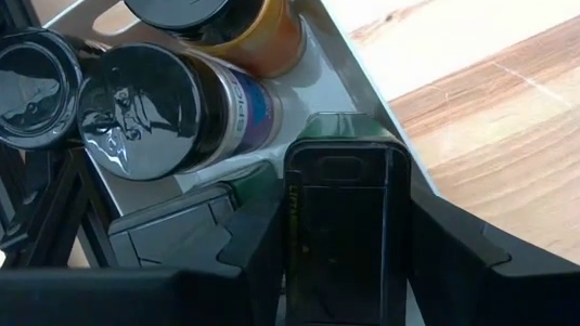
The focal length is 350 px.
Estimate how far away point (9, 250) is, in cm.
17.7
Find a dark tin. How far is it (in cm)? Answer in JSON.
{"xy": [347, 157], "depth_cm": 8.2}
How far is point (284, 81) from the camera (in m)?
0.216
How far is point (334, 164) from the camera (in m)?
0.082
